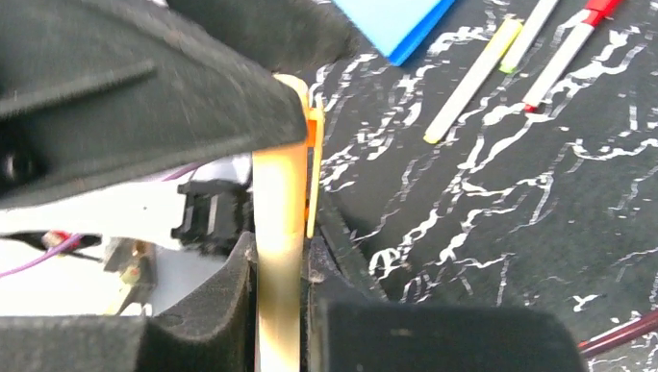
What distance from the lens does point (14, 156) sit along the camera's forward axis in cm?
9.8

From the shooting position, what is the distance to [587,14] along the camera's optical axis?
32.8 centimetres

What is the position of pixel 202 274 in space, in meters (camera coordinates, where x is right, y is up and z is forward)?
(-0.207, -0.144, 0.666)

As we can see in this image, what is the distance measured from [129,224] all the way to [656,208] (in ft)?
1.385

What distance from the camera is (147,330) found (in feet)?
0.107

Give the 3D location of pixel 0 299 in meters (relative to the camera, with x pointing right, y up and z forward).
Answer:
(-1.681, -0.580, 2.011)

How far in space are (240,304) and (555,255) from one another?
0.282 meters

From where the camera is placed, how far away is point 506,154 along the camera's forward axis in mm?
346

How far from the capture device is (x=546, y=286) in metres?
0.300

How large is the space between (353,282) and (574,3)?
0.310 meters

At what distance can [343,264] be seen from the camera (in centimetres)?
44.7

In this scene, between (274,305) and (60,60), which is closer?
(60,60)

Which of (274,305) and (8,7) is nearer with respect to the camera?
(8,7)

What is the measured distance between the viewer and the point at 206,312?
0.250 ft

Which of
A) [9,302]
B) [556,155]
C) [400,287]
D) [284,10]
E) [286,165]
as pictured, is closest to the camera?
[286,165]

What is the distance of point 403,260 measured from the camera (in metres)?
0.393

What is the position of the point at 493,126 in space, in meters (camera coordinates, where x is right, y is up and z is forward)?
(0.139, 0.050, 0.361)

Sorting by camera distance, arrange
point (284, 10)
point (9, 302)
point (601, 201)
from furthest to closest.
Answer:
1. point (9, 302)
2. point (601, 201)
3. point (284, 10)

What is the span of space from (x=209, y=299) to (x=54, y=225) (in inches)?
15.84

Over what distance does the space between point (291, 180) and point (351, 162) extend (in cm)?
37.3

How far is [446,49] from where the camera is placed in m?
0.418

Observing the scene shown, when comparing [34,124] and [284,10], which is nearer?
[34,124]

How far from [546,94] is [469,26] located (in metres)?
0.113
